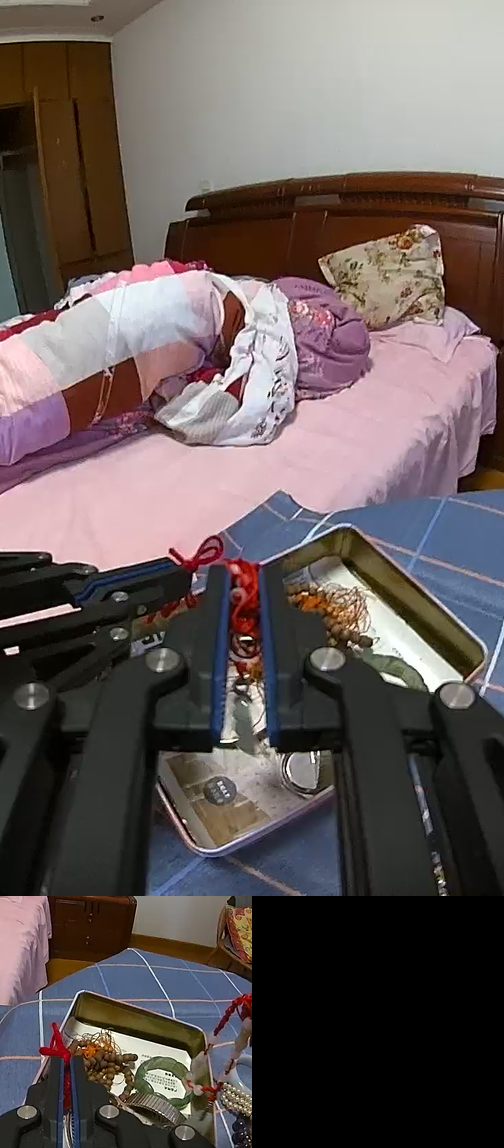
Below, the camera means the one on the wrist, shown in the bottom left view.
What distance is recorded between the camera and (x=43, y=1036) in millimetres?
248

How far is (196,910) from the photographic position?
6.219ft

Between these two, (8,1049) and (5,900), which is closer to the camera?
(8,1049)

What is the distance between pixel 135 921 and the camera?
1859mm

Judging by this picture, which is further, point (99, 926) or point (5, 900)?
point (99, 926)

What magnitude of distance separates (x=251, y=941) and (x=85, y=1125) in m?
1.42

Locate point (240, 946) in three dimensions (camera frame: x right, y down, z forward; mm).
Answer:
(661, -390, 1228)

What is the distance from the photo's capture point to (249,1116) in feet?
0.77

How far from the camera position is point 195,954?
2092 millimetres

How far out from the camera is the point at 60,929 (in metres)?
1.37

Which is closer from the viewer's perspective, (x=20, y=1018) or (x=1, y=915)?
(x=20, y=1018)

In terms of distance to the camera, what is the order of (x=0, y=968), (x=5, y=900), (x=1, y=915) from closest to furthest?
(x=0, y=968)
(x=1, y=915)
(x=5, y=900)

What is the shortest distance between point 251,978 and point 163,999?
47.01 inches

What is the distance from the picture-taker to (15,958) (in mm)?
654

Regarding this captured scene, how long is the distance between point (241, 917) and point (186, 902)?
2.324 ft

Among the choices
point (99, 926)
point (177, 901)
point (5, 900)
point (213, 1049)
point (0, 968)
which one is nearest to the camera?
point (213, 1049)

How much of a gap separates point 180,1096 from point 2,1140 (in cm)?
21.4

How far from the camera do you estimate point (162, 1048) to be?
0.28 m

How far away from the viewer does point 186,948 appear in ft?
6.88

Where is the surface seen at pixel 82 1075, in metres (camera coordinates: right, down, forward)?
(-0.018, 0.023, 0.104)

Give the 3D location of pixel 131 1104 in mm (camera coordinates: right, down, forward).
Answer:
(8, 74, 216)

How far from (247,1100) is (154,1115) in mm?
120

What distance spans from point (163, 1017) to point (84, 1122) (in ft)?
0.66
